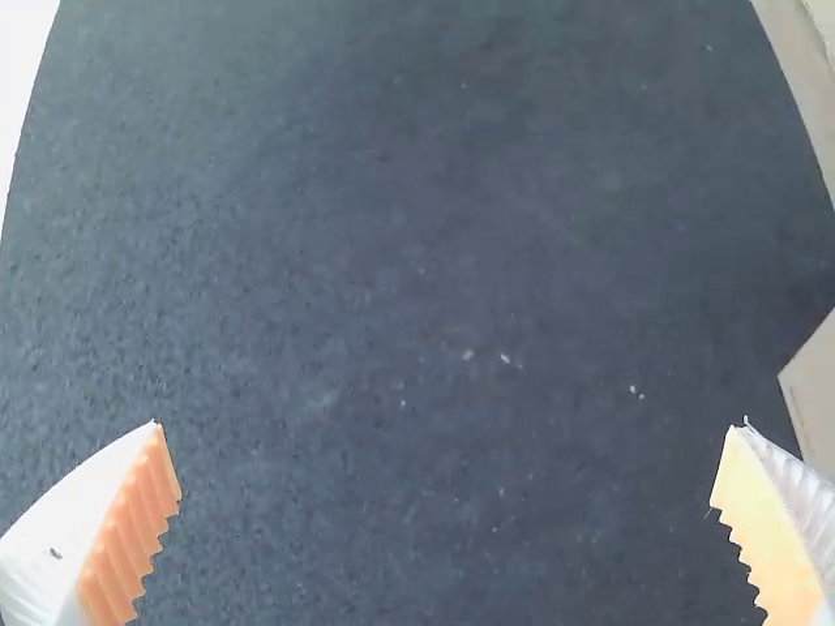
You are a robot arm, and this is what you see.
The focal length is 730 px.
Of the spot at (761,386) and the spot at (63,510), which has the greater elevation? the spot at (63,510)
